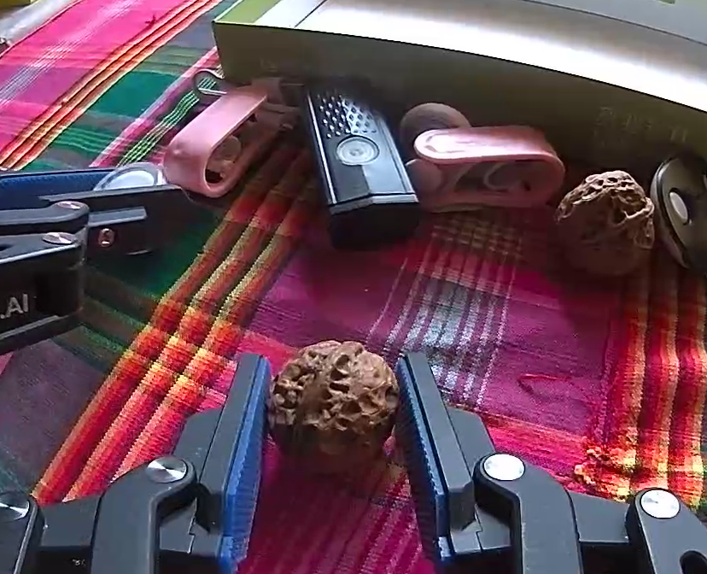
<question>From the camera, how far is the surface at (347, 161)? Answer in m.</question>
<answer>0.15</answer>
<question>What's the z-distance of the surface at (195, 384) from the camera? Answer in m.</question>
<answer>0.13</answer>
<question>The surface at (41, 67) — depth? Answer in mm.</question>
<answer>263</answer>
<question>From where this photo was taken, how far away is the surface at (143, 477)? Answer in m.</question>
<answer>0.08</answer>
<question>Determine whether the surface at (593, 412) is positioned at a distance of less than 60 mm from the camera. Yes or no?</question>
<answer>No.</answer>
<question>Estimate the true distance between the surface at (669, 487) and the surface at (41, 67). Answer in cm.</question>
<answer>36</answer>
